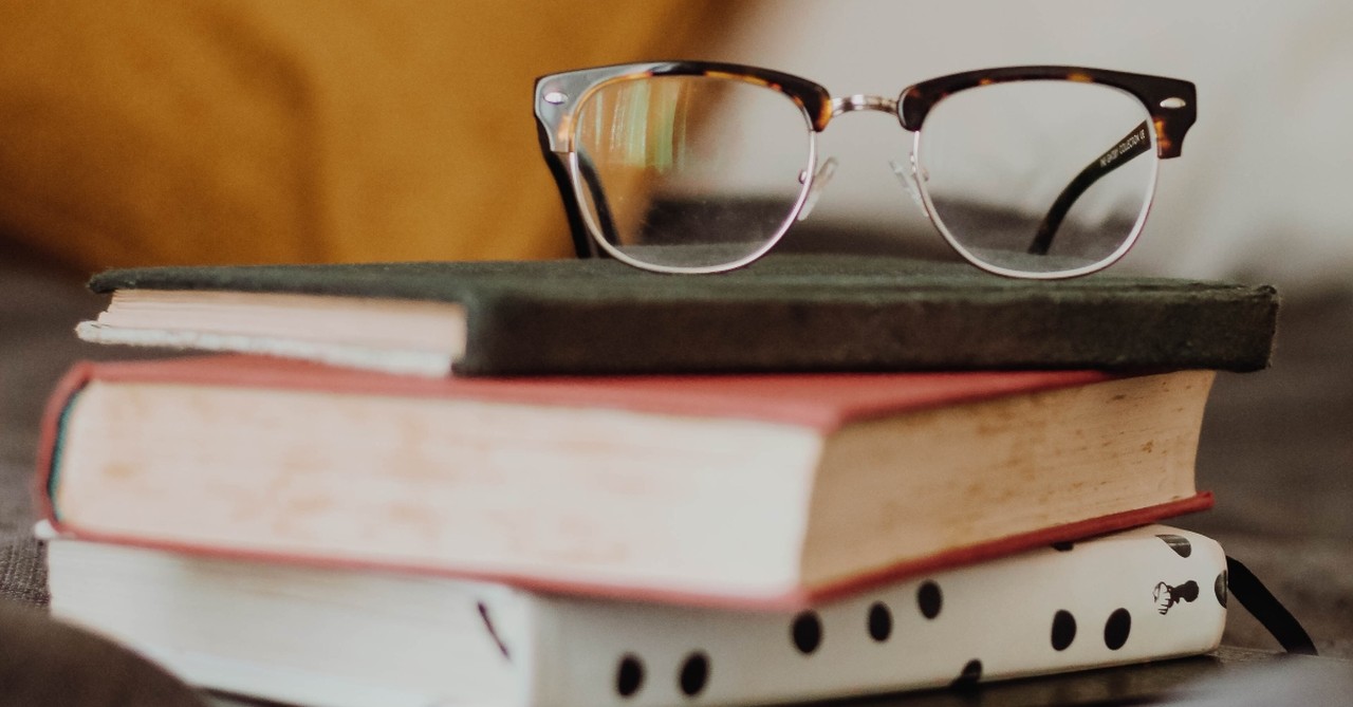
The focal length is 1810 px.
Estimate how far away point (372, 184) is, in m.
0.51
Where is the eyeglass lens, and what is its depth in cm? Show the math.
Location: (1038, 173)
Edge pixels: (919, 170), (1154, 175)
Span in the image = sqrt((1154 - 919)^2 + (175 - 170)^2) = 235 px
Real span ≈ 5.5 cm
Depth = focal length * real span / span in the image = 1810 * 5.5 / 235 = 42.4 cm
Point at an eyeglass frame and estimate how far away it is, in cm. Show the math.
Location: (821, 110)
Edge pixels: (540, 142), (1194, 121)
Span in the image = sqrt((1194 - 540)^2 + (142 - 121)^2) = 654 px
Real span ≈ 14.3 cm
Depth = focal length * real span / span in the image = 1810 * 14.3 / 654 = 39.6 cm
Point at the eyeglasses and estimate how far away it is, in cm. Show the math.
Location: (768, 170)
Edge pixels: (547, 160), (1174, 154)
Span in the image = sqrt((1174 - 547)^2 + (160 - 154)^2) = 627 px
Real span ≈ 14.2 cm
Depth = focal length * real span / span in the image = 1810 * 14.2 / 627 = 41.0 cm
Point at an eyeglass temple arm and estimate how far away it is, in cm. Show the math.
Location: (1087, 182)
Edge pixels: (1029, 252), (1148, 124)
Span in the image = sqrt((1148 - 1029)^2 + (252 - 124)^2) = 175 px
Real span ≈ 4.1 cm
Depth = focal length * real span / span in the image = 1810 * 4.1 / 175 = 42.4 cm
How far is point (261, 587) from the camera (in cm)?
31.0
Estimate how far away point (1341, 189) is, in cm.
47.4
